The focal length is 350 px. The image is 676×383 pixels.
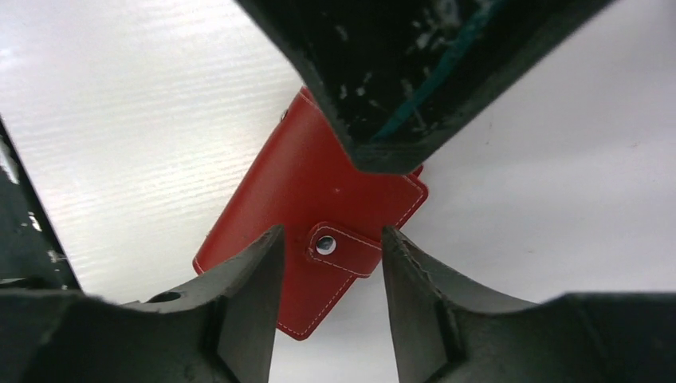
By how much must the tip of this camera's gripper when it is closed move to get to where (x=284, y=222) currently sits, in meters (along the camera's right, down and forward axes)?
(-0.023, -0.003, 0.015)

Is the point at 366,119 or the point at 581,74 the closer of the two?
the point at 366,119

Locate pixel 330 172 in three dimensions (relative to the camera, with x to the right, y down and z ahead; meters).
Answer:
(-0.003, -0.009, 0.160)

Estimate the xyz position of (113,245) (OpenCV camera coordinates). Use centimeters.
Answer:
(-12.1, 2.9, 18.6)

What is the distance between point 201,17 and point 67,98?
0.077m

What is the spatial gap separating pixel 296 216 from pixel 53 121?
0.129 m

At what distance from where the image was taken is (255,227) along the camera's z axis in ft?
0.543

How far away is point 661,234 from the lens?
194 mm

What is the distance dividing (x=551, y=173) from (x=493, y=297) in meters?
0.139

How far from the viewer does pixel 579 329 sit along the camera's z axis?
0.034 m

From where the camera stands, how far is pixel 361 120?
2.41 inches

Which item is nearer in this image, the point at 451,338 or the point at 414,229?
the point at 451,338

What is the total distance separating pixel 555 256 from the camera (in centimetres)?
19.6

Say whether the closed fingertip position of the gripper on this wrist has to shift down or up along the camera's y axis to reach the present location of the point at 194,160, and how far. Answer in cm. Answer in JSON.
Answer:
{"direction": "up", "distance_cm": 3.3}

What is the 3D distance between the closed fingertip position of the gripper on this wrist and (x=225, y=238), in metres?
0.056

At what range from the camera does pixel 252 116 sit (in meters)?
0.170

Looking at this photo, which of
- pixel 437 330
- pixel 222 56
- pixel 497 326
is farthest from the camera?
pixel 222 56

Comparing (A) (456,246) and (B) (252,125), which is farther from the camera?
(A) (456,246)

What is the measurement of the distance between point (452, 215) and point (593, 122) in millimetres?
85

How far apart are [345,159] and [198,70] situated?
8.3 cm

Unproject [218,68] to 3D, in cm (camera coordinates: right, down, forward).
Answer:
(-5.6, -5.9, 16.4)

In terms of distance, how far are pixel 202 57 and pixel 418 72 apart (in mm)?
143

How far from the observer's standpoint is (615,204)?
0.188m

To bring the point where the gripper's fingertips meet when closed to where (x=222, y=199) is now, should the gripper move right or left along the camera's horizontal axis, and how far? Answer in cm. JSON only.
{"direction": "left", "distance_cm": 5.8}

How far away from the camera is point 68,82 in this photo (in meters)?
0.163

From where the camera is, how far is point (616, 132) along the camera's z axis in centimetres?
17.8

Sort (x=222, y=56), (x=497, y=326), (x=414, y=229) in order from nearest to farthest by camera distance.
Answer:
(x=497, y=326) → (x=222, y=56) → (x=414, y=229)
